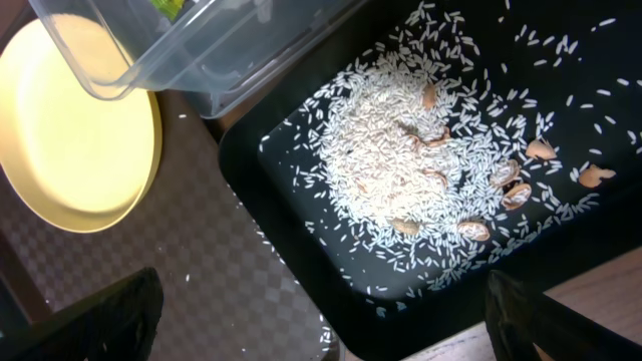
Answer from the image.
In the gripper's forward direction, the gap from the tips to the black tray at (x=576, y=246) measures 8 centimetres.
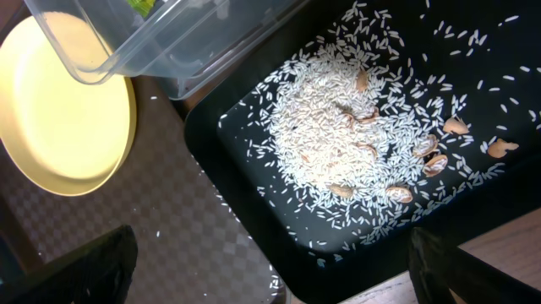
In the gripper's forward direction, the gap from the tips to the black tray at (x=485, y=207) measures 8 centimetres.
